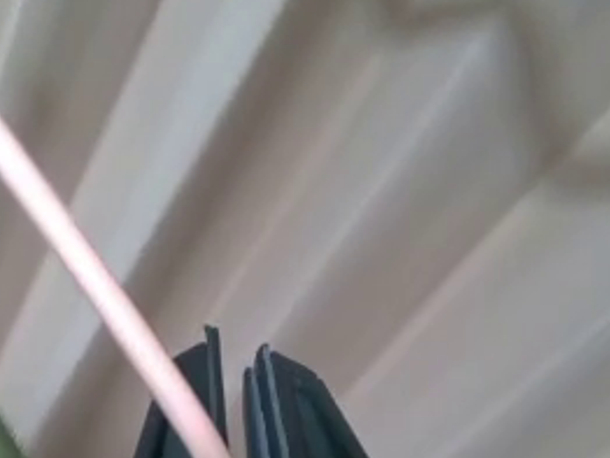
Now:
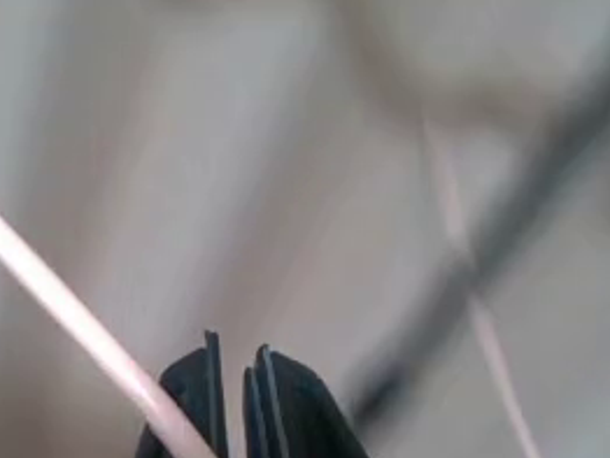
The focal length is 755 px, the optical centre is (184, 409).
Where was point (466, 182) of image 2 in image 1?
out of view
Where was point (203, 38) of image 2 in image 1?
[563, 213]
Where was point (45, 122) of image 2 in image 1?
[359, 241]
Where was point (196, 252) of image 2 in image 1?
[463, 409]
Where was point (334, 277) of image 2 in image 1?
out of view
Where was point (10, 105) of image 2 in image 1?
[330, 217]
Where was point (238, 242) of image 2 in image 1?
[512, 415]
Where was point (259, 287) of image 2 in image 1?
out of view
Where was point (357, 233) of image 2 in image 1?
out of view
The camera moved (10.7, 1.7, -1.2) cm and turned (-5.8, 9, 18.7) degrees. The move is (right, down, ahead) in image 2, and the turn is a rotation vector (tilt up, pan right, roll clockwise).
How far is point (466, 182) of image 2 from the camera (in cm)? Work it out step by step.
Match in image 1: out of view, so can't triangulate
Depth by eye ~ 59.5 cm
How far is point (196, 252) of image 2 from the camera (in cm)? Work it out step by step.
Match in image 1: (463, 409)
Lens distortion: small
Without the rotation = (463, 409) rotated by (5.8, -9, -18.7) degrees = (312, 267)
Disparity in x = 312 - 196 = 116 px
Pixels from centre = 312 - 184 = 128 px
Depth = (focal length * move right - pixels from centre * move ahead) / disparity = (755 * 10.7 - 128 * (-1.2)) / 116 = (8078.5 - (-153.6)) / 116 = 8232.1 / 116 = 71.0 cm
